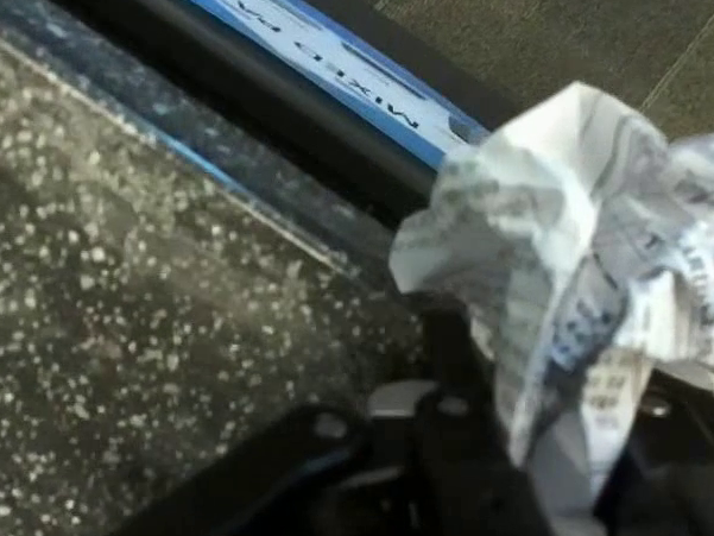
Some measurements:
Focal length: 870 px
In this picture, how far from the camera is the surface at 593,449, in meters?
0.13 m.
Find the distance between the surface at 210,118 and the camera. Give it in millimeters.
176 mm.
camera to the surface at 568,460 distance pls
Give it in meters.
0.13 m.
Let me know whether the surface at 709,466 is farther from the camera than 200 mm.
No.
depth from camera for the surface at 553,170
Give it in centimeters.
14 cm.
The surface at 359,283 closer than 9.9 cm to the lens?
No.
